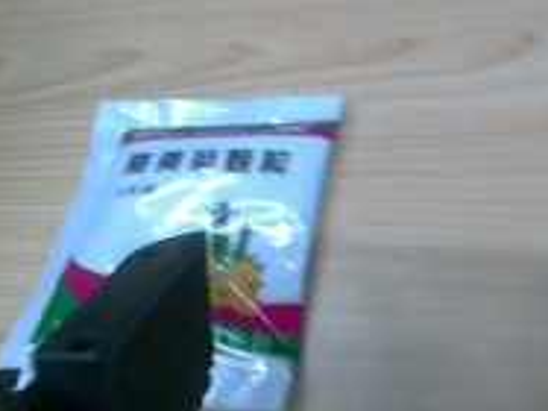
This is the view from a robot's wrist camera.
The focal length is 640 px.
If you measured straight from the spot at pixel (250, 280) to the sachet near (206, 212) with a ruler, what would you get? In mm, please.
Around 22 mm

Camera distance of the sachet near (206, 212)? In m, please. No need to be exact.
Around 0.16 m

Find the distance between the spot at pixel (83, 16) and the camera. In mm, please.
Around 227 mm

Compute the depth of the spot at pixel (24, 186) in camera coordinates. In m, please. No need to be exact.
Around 0.18 m

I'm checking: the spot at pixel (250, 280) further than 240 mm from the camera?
No

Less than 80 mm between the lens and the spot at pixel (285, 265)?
No

